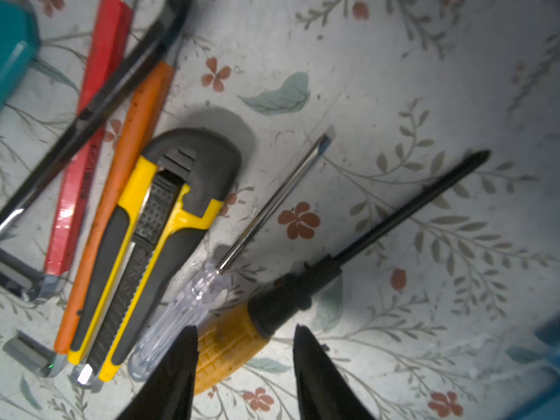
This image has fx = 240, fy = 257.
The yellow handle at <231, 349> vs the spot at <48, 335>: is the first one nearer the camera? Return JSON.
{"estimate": true}

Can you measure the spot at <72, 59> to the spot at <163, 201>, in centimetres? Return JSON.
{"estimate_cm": 8.0}

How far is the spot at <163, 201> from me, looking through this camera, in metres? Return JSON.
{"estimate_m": 0.087}

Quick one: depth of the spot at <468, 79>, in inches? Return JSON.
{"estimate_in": 3.7}

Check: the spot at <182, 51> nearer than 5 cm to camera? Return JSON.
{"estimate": false}

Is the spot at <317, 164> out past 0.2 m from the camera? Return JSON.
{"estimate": false}

